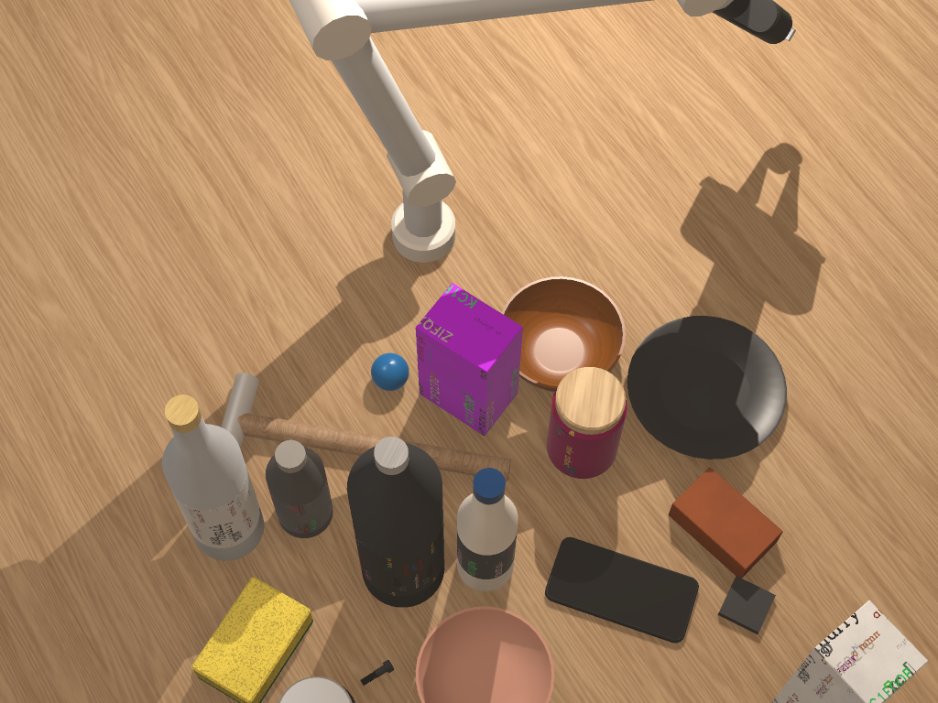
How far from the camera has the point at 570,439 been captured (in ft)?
4.986

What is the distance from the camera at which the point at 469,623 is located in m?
1.516

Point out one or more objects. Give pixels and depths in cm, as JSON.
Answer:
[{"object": "box", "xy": [725, 523], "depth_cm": 154.7}]

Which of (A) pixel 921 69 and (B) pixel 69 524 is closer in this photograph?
(B) pixel 69 524

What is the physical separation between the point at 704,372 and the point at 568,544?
262 millimetres

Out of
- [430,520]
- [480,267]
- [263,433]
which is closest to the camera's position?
[430,520]

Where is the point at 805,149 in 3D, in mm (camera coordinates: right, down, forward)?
(414, -248, 1806)

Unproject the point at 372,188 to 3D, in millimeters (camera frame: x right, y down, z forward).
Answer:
(-117, -198, 1777)

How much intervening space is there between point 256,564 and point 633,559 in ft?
1.313

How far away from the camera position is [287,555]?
1565mm

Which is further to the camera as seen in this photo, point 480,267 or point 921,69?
point 921,69

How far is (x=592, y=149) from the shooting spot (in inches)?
71.03

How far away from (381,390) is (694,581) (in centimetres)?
40.5

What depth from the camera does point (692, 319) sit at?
1.679 metres

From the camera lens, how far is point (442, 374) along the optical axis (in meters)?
1.563

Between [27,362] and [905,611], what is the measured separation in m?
1.000

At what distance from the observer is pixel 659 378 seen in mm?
1657

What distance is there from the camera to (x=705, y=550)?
5.150 feet
